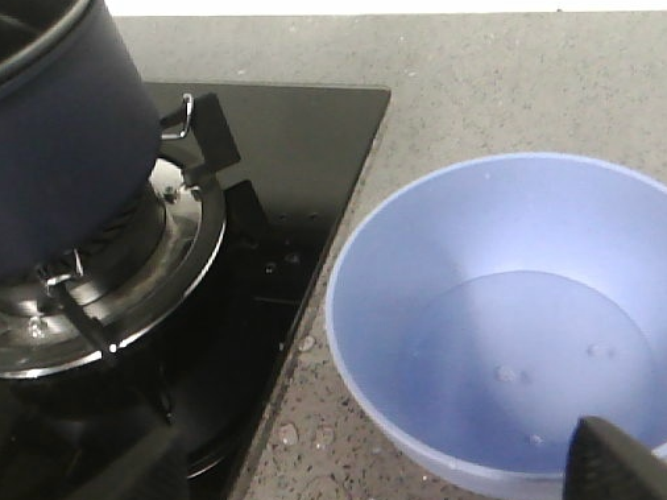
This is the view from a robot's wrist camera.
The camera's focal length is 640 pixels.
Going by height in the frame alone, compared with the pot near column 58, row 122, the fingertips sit lower.
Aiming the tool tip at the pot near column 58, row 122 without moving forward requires 5.0 inches left and 1.7 inches up.
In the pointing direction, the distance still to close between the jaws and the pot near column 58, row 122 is 6.7 inches.
